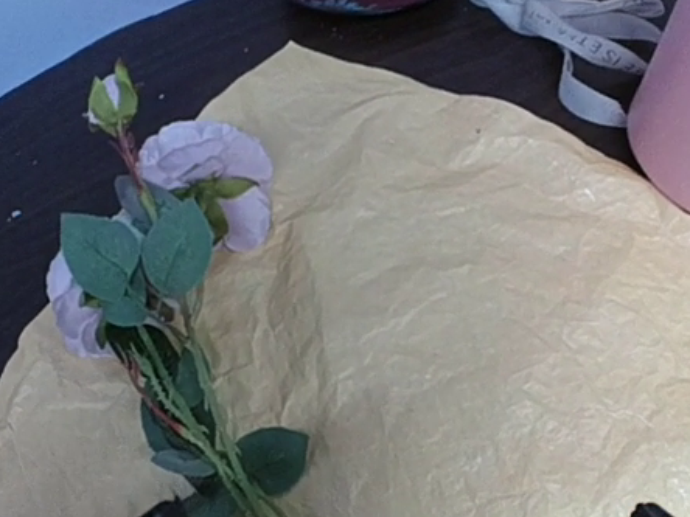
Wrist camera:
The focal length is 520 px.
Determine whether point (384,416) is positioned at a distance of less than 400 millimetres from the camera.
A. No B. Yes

B

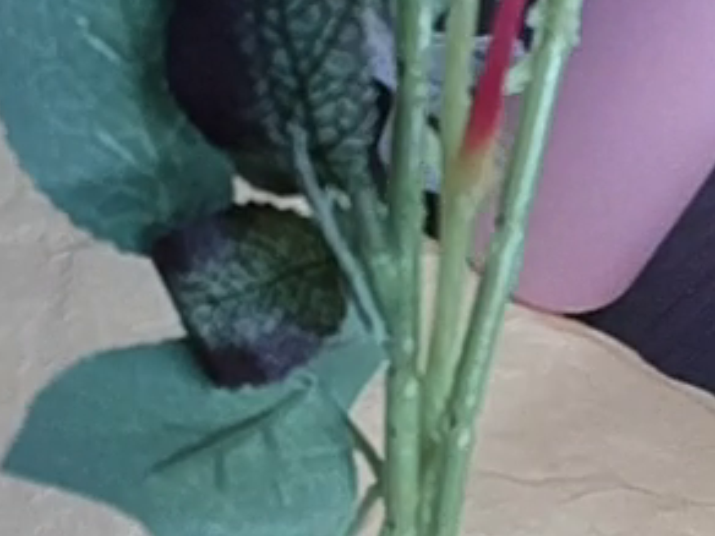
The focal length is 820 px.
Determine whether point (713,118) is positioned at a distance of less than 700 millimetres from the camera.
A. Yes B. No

A

